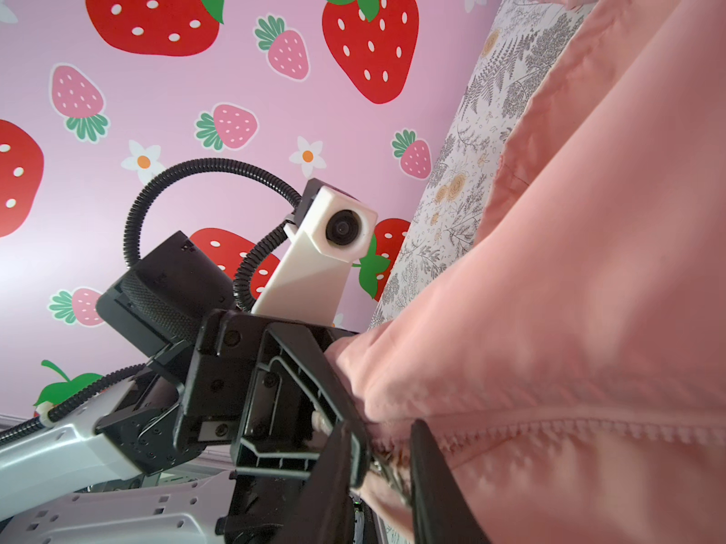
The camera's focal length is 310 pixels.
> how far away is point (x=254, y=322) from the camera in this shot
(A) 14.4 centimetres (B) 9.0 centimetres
A
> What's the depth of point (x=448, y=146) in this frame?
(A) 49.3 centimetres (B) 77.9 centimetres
A
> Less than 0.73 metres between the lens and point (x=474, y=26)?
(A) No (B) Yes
B
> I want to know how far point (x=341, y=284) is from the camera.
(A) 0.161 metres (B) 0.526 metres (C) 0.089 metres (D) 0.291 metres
A
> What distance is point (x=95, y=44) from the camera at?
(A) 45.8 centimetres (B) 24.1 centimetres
A
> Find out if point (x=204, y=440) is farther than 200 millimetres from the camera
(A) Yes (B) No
B
